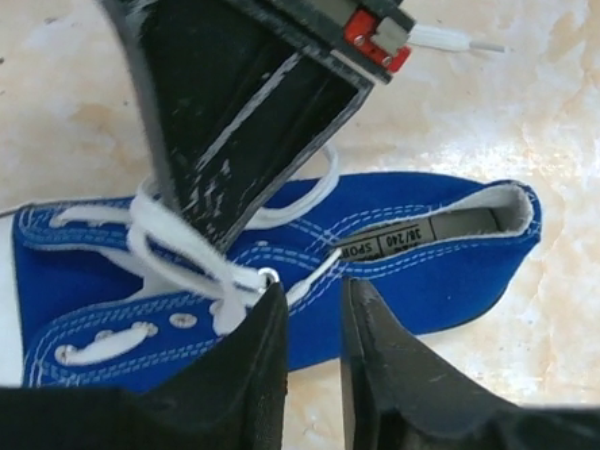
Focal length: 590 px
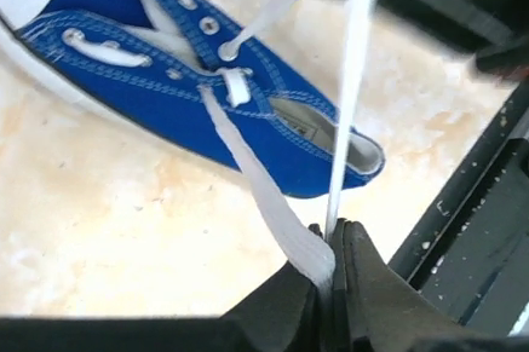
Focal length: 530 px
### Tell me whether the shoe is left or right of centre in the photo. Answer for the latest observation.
left

